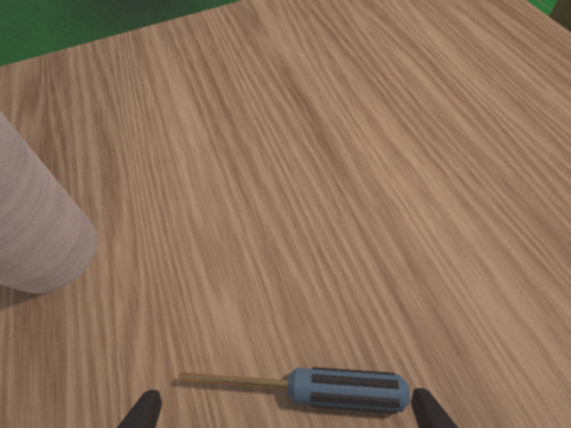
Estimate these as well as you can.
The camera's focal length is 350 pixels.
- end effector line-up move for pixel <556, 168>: 16.0cm right; 2.4cm up.
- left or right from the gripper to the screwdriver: Right.
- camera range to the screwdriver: 14.4cm.
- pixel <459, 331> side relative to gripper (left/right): Right.
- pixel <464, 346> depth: 16.2cm.
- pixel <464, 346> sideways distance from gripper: 8.2cm right.
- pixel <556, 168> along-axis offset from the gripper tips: 12.9cm.
